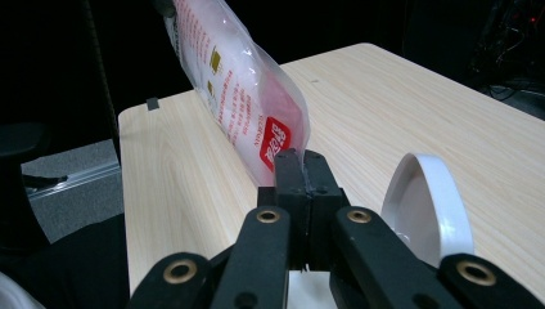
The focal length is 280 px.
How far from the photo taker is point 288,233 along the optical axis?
0.217 ft

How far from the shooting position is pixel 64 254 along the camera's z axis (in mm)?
391

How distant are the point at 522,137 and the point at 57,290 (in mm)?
654

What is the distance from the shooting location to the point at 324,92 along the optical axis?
530mm

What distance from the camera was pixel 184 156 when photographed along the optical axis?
424 millimetres

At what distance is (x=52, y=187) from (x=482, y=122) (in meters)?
1.573

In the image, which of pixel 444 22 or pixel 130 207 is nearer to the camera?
pixel 130 207

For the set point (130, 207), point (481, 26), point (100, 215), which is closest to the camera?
point (130, 207)

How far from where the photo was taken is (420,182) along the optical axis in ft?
0.502

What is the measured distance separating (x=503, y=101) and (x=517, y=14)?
1.427ft

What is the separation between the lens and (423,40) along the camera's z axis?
1.396 metres

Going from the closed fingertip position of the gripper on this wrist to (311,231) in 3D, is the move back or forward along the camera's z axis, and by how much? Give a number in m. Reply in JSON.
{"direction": "back", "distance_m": 0.030}

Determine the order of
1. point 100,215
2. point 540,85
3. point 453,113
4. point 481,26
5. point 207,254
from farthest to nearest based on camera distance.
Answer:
1. point 540,85
2. point 481,26
3. point 100,215
4. point 453,113
5. point 207,254

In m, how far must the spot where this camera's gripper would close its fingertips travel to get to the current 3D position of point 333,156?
0.295

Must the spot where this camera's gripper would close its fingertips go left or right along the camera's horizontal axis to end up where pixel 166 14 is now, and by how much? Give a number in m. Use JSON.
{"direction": "left", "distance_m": 0.086}

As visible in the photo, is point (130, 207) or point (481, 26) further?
point (481, 26)

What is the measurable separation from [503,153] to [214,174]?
0.394 metres

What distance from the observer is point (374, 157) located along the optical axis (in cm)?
38.8

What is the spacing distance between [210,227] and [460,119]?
41.0cm

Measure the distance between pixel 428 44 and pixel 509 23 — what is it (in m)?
0.468

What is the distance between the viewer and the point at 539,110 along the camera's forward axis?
1426 mm

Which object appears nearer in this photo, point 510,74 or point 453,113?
point 453,113

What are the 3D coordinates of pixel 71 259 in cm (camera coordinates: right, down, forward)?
(-27.7, 14.5, 38.3)

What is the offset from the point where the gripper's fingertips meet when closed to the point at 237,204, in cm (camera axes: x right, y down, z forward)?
(-5.2, 5.6, 23.6)

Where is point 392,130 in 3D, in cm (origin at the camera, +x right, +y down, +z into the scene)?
(18.5, -3.6, 42.7)

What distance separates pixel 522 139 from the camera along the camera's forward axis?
0.390 meters

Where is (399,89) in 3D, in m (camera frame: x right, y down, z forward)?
(0.235, -0.120, 0.516)
